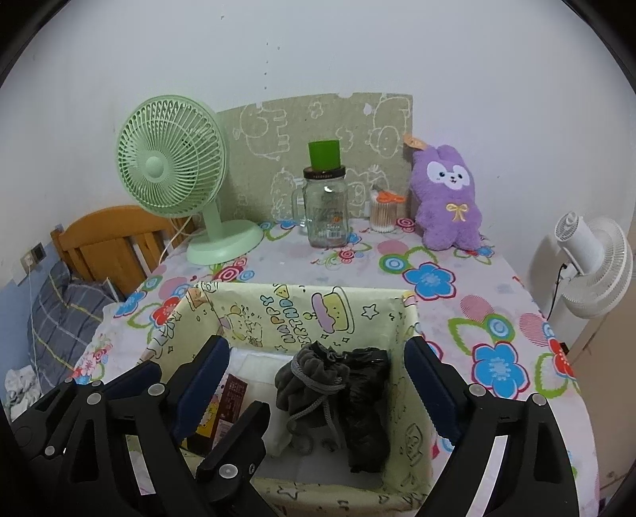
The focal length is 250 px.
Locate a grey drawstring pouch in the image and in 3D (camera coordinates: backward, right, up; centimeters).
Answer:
[310, 382], at (-14.7, -0.4, -7.1)

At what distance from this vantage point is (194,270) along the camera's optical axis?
0.429m

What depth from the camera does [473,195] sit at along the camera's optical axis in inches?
15.11

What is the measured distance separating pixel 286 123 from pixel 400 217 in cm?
32.3

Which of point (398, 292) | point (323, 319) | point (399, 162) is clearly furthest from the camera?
point (399, 162)

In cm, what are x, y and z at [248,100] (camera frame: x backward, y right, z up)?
(-41.8, -14.5, 36.9)

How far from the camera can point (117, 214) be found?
56.5 centimetres

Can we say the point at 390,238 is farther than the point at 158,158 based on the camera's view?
Yes

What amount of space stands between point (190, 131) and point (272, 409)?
35.6 cm

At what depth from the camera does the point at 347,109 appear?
1.363 ft

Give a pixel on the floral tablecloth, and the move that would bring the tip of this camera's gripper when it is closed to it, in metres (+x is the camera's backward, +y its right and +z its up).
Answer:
(457, 302), offset (-0.163, 0.191, -0.005)

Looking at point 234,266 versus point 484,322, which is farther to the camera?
point 234,266

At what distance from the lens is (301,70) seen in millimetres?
372

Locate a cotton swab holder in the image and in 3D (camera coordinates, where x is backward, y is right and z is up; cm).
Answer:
[384, 217], at (-45.7, 13.2, 10.8)

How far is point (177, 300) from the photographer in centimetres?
36.0

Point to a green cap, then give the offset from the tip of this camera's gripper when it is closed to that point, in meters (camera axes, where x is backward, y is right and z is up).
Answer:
[324,155], offset (-0.231, 0.013, 0.223)

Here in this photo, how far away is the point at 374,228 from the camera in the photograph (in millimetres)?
483

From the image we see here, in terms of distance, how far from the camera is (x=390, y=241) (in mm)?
441

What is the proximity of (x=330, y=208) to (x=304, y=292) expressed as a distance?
0.236 m

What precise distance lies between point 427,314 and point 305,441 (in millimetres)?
209

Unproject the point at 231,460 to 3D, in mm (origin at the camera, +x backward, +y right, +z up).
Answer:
(-70, -33, -72)

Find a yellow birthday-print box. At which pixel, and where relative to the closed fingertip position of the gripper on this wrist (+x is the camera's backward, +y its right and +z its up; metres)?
(302,314), offset (-0.077, -0.012, 0.001)

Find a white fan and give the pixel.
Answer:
(592, 263)
